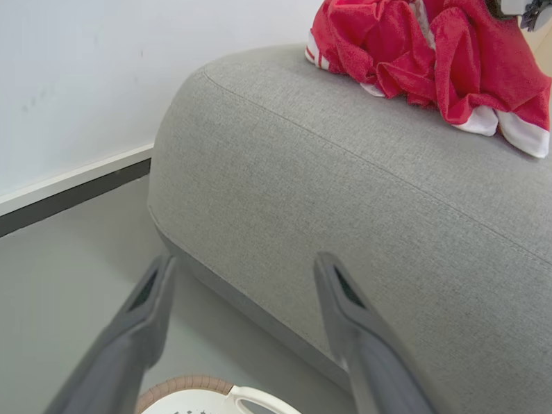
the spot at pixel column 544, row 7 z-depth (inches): 12
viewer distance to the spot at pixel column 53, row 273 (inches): 19
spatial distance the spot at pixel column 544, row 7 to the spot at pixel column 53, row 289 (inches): 25
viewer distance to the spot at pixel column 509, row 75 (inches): 13
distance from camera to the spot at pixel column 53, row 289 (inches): 18
